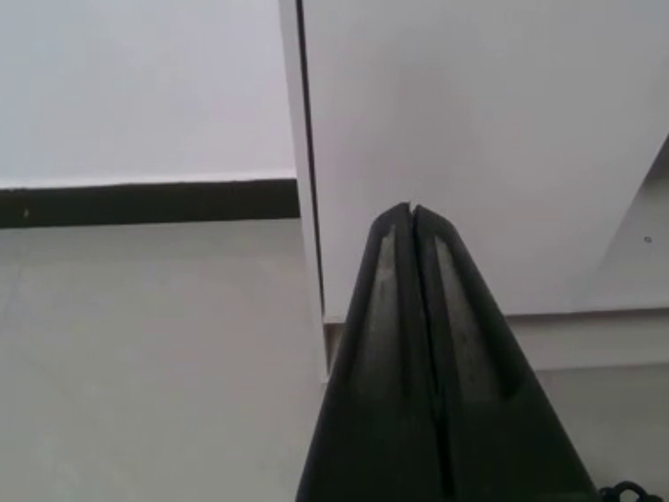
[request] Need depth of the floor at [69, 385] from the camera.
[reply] 71.9 cm
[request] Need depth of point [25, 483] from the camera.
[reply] 65.2 cm
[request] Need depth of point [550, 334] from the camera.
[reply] 73.2 cm
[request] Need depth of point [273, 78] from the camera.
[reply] 68.8 cm
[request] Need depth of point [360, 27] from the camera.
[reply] 34.6 cm
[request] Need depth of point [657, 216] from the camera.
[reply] 67.3 cm
